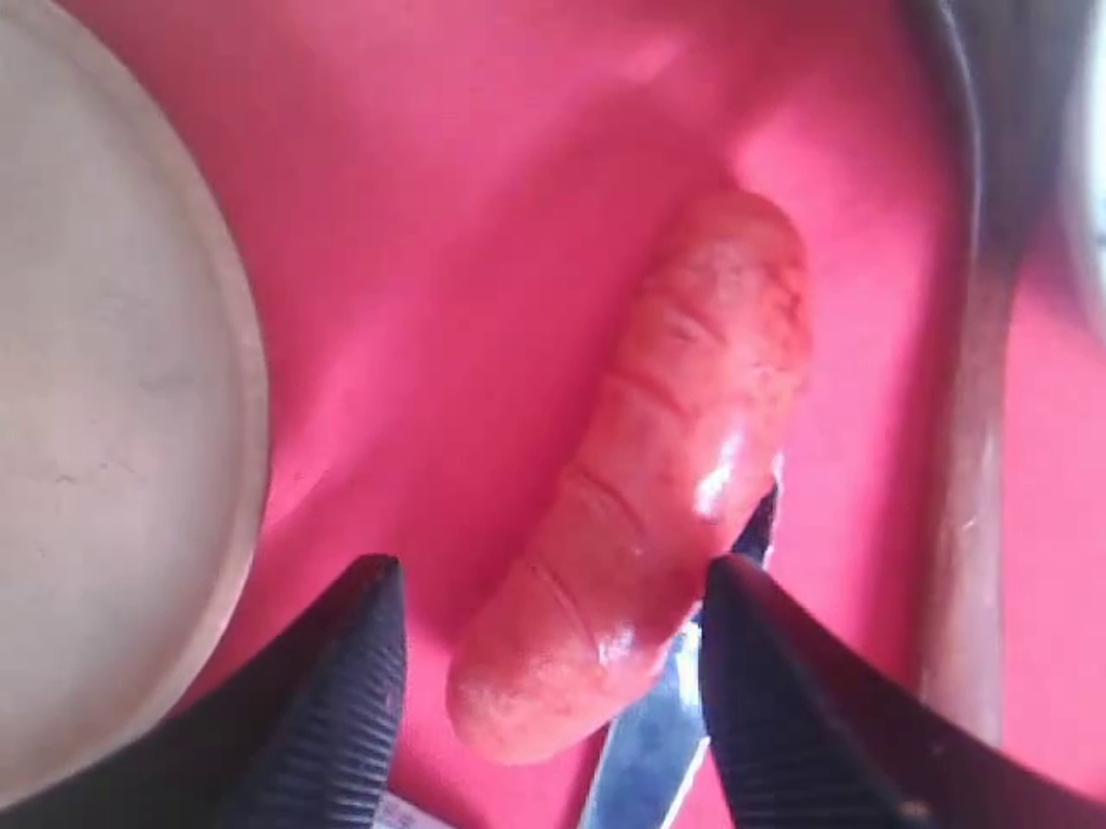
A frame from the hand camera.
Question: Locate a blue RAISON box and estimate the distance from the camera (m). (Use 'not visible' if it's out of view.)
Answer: not visible

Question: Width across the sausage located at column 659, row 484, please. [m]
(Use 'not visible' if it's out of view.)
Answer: 0.027m

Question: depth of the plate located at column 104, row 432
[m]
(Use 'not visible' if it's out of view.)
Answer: 0.144m

